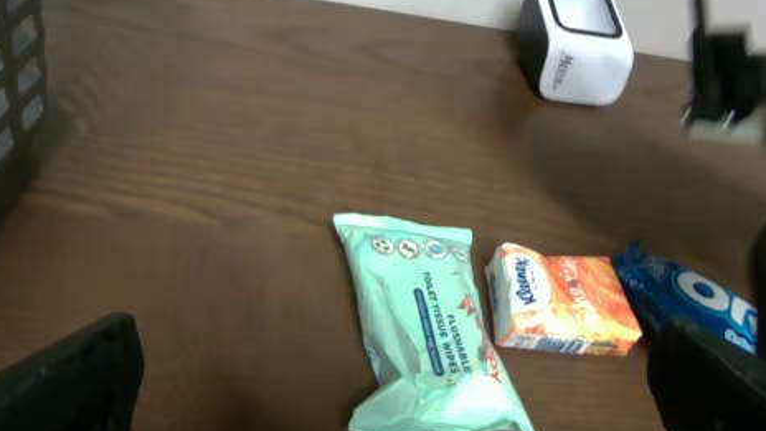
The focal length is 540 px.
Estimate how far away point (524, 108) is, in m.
0.49
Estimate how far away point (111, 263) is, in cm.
28.0
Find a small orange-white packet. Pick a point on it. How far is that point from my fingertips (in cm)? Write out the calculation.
Where the fingertips would meet: pixel (386, 344), depth ≈ 9.5 cm
Small orange-white packet: pixel (562, 311), depth ≈ 27.7 cm
Forward = object depth - fingertip depth = 27.7 - 9.5 = 18.2 cm
Right of the fingertips ≈ 8.9 cm
Down from the fingertips ≈ 4.7 cm
Total distance = √(forward² + right² + down²) = √(18.2² + 8.9² + 4.7²) = 20.8 cm
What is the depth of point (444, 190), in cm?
37.7
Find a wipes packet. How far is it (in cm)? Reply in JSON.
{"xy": [444, 395], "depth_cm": 23.0}
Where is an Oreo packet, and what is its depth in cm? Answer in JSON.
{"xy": [672, 293], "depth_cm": 30.3}
